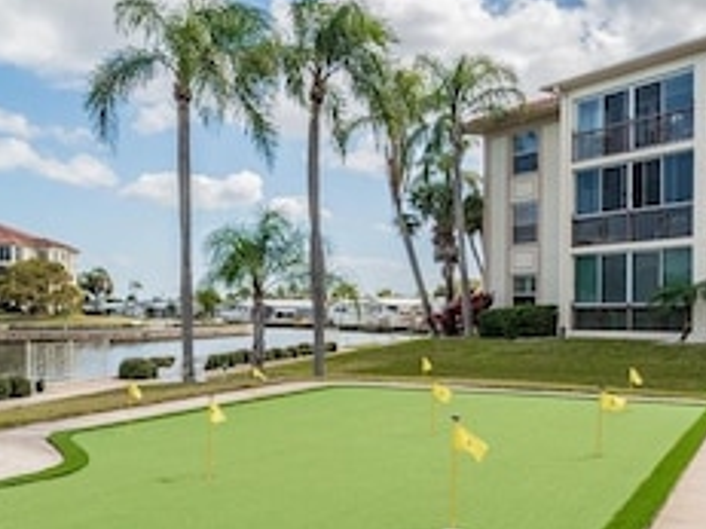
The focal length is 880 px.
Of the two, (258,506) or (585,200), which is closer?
(258,506)

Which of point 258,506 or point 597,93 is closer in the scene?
point 258,506

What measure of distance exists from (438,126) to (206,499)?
2569cm

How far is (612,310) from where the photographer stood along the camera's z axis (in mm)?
29260

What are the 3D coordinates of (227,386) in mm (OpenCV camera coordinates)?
(-2675, 2561, 18017)

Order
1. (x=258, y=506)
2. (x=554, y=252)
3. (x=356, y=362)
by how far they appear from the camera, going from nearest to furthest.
(x=258, y=506) → (x=356, y=362) → (x=554, y=252)

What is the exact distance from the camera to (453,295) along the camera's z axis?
1417 inches

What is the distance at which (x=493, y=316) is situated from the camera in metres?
31.5

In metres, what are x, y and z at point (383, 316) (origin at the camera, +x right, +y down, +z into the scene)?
(1.85, 4.15, 69.54)

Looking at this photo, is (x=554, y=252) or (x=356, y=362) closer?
(x=356, y=362)

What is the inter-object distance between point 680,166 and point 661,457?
19516mm

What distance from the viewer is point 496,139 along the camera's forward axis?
3478cm

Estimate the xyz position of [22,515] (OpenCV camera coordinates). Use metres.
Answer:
(-2.59, 1.97, 6.47)

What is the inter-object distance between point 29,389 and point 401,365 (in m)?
10.6

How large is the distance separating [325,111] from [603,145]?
1163 centimetres

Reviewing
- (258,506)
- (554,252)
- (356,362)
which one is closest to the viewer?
(258,506)

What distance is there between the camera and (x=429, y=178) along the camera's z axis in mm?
33935

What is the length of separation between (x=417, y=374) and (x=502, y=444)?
12652mm

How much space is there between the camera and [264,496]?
7397 mm

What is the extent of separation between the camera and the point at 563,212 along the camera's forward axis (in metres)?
30.6

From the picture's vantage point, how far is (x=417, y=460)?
9.46 meters

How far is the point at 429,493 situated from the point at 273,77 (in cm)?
1473

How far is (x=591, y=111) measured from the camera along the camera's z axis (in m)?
30.5
